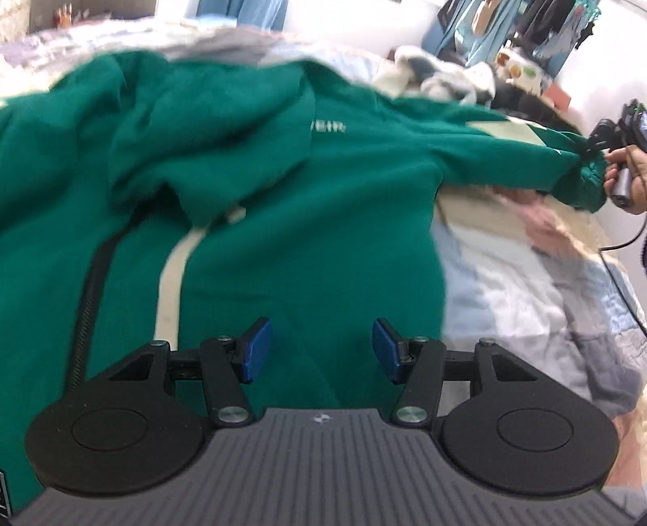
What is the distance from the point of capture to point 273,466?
46 mm

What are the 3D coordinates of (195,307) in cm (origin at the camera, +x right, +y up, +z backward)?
(-7.6, -2.9, -16.6)

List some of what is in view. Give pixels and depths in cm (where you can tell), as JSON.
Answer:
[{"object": "green jacket", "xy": [328, 128]}, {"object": "patchwork quilt", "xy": [526, 291], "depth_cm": 31.6}]

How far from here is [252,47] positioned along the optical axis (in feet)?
1.741

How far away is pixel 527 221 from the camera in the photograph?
1.375ft

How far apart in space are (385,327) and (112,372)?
10.9cm

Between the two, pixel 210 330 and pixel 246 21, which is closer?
pixel 210 330

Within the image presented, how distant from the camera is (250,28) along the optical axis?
24.30 inches

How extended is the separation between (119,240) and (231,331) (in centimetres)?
10.4

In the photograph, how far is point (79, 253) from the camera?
15.6cm

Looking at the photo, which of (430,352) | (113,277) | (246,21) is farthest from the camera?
(246,21)

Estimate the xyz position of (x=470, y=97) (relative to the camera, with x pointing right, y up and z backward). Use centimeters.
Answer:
(26.6, 29.4, -45.2)

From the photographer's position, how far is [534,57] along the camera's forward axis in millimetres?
1267

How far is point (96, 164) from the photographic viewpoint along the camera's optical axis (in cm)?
21.3

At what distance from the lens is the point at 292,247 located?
210mm

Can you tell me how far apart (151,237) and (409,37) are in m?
2.635

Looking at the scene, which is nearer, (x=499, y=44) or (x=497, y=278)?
(x=497, y=278)

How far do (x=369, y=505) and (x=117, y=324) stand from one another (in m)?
0.163
